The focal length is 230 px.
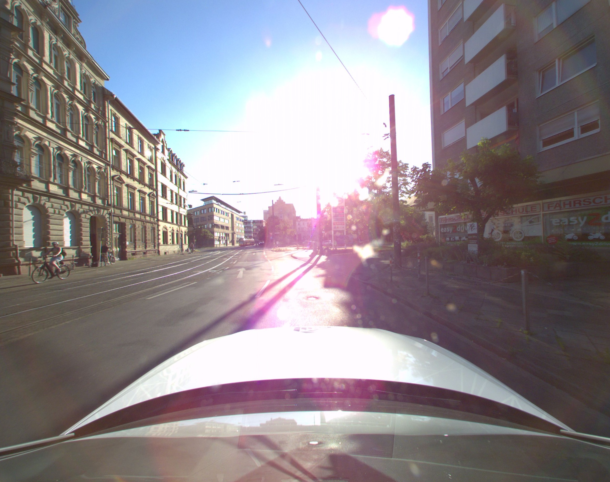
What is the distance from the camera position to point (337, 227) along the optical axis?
97.2 feet

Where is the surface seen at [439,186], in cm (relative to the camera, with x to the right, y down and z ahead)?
(628, -251, 1101)

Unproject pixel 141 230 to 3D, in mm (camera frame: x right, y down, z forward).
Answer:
(-20559, -1130, 27885)

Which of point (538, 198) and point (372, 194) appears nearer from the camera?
point (538, 198)

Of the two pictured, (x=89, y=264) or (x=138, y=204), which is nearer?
(x=89, y=264)

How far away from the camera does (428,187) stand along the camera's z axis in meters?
10.9

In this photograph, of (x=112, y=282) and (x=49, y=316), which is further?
(x=112, y=282)

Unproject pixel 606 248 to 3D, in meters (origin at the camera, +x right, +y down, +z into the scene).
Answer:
(12.19, 0.37, 9.37)

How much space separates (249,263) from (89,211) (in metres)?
13.7

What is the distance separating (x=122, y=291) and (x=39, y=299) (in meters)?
2.28

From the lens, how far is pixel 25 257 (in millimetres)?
13310

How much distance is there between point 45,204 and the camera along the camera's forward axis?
14.7m

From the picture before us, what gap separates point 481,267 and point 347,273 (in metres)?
5.25

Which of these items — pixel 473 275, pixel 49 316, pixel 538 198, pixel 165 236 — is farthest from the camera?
pixel 165 236

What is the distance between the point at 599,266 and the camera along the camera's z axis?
7136mm

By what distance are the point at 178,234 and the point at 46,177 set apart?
2677cm

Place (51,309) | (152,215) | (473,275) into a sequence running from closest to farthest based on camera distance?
(51,309) < (473,275) < (152,215)

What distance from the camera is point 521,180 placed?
32.6 feet

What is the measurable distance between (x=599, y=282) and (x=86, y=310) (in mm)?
13210

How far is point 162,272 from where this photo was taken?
13788mm

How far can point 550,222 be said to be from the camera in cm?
1133

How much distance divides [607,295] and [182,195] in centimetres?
5103

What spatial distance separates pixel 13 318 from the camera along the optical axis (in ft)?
17.0
